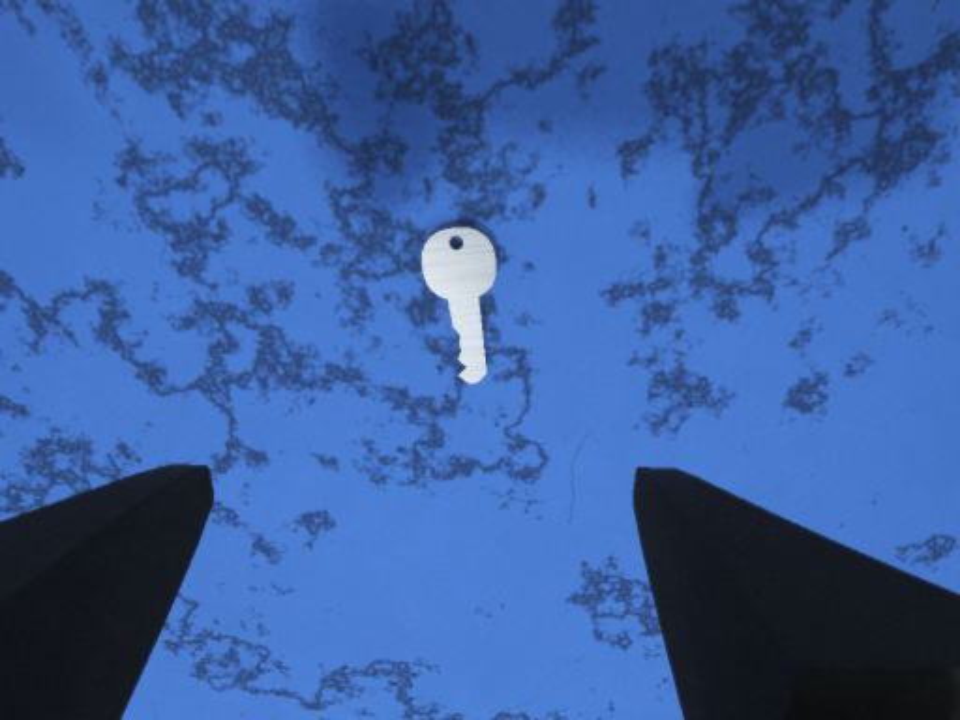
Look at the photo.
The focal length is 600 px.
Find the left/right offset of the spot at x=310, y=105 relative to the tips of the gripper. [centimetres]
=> 3.4 cm left, approximately.
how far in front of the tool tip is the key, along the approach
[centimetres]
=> Roughly 7.4 cm ahead of the tips.
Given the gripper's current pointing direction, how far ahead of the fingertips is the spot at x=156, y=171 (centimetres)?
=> Estimated 7.9 cm.
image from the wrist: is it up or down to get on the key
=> Shift up.
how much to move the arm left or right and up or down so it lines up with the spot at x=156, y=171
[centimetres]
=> 7.8 cm left and 4.6 cm up in the gripper's own frame.
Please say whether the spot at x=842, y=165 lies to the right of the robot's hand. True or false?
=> true
